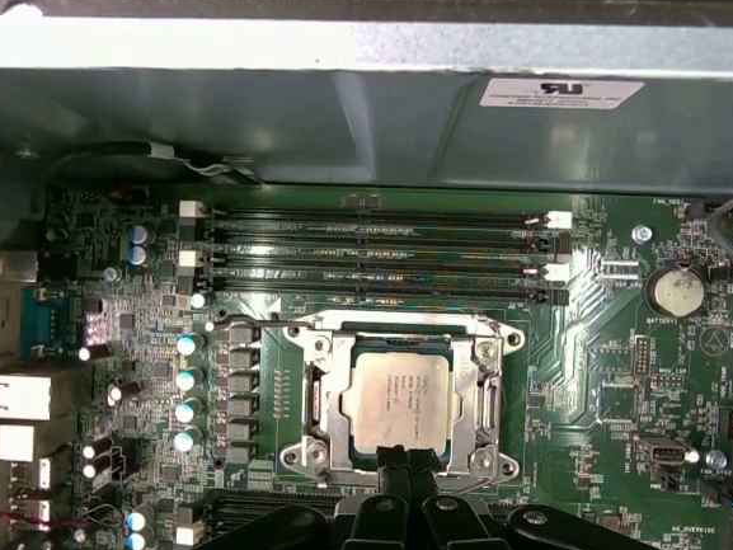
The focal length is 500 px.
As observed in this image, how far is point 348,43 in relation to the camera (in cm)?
6.7

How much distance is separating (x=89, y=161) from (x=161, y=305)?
68mm

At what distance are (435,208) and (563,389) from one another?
3.71 inches

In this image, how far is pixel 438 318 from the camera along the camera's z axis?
212mm

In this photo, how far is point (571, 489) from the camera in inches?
8.35

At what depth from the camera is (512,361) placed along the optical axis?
0.698 ft

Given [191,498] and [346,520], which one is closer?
[346,520]

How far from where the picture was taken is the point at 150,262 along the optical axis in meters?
0.220

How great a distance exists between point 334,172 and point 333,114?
0.077m

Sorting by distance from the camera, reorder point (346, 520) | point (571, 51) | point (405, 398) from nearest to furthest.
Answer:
point (571, 51) < point (346, 520) < point (405, 398)

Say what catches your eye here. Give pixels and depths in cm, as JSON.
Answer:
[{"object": "green motherboard", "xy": [605, 371], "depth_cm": 21.0}, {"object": "cpu cover", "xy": [328, 407], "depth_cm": 21.0}, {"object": "case", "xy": [352, 106], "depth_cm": 11.8}]

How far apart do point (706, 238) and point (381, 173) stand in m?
0.140

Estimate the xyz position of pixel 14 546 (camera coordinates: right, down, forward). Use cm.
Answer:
(-14.6, 11.3, 20.9)

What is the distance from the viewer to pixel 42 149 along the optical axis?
168mm

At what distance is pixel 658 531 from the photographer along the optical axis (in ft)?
0.690

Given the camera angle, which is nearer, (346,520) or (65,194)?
(346,520)

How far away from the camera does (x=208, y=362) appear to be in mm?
220

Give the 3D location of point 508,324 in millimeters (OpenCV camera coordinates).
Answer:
(61, 21, 213)
